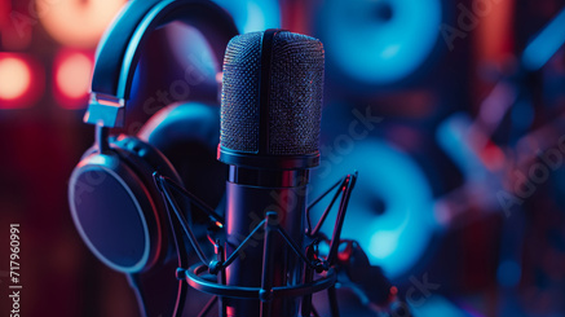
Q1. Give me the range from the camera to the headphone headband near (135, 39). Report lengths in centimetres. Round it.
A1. About 53 centimetres.

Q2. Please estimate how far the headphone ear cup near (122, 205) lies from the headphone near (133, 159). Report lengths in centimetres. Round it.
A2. About 3 centimetres.

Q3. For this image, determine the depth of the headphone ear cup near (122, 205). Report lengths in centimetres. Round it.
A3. About 54 centimetres.

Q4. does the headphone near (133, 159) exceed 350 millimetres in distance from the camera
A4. Yes.

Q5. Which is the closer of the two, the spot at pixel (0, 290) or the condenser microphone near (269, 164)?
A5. The condenser microphone near (269, 164).

